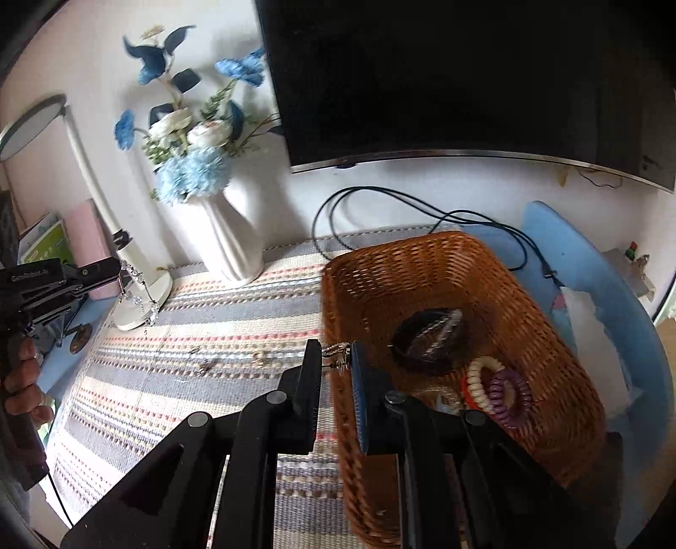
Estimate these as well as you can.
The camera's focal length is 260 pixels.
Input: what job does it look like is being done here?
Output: it looks like small accessories are being picked up and sorted with grippers.
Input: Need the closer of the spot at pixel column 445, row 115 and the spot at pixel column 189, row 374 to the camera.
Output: the spot at pixel column 445, row 115
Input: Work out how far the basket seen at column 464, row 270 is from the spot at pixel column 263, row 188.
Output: about 32.8 centimeters
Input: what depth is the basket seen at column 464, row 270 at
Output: about 29.0 centimeters
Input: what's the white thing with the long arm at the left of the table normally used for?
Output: it's a desk lamp, so it's normally used for lighting up a work area.
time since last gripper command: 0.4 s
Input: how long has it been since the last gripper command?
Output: it's been 0.4 s since the last gripper command.
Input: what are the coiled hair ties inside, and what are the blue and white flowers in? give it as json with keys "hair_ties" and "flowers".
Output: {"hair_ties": "in the brown woven basket", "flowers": "in the white vase"}
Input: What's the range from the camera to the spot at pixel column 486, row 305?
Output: about 24.7 centimeters
